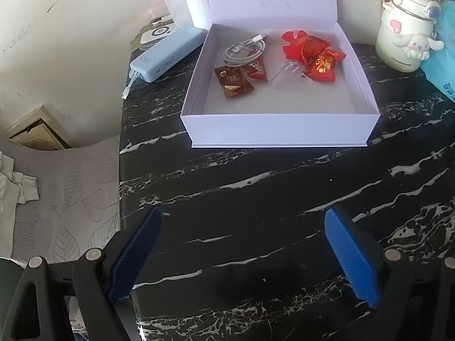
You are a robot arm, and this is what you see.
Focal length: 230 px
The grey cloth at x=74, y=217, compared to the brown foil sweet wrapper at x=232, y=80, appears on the left side in the image.
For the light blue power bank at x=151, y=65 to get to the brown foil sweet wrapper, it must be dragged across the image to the right.
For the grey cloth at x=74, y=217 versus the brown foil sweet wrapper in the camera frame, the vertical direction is down.
